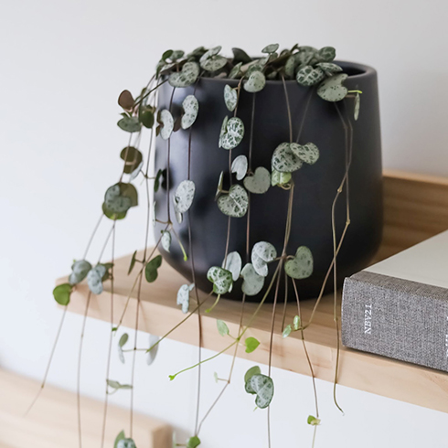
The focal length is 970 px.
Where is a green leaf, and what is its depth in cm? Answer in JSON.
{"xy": [189, 112], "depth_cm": 57.4}
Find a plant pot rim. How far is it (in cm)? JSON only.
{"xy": [344, 64], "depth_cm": 64.1}
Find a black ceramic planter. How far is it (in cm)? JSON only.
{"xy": [277, 199], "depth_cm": 57.5}
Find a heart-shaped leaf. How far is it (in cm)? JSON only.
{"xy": [119, 200], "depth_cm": 60.9}
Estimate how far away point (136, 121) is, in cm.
60.5
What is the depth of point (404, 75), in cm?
71.5
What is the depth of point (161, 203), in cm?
61.4
